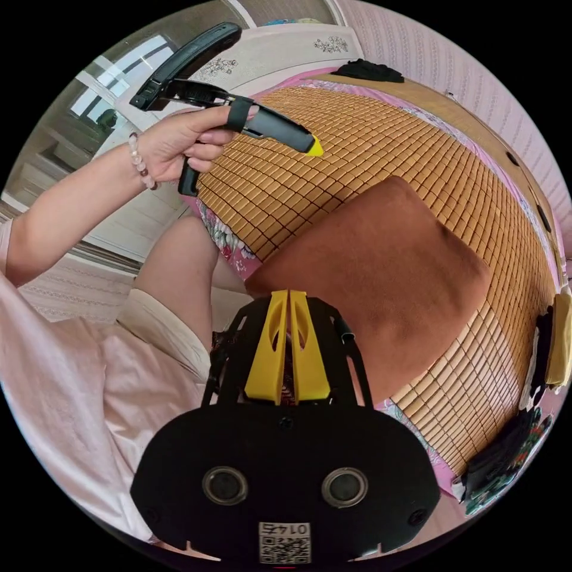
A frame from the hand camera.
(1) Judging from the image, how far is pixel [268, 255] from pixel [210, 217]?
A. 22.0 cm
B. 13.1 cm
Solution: A
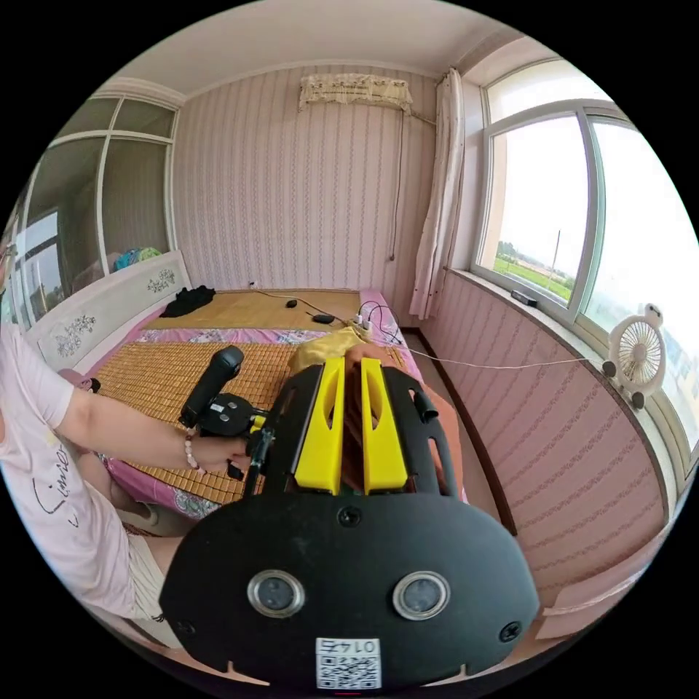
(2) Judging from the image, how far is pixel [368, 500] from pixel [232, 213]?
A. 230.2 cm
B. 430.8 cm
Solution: A
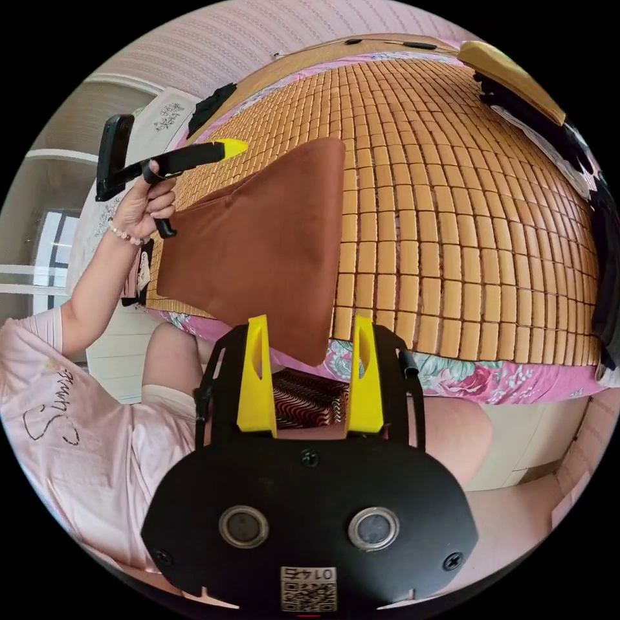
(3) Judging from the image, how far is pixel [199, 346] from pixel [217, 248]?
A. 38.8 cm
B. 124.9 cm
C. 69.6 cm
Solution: A
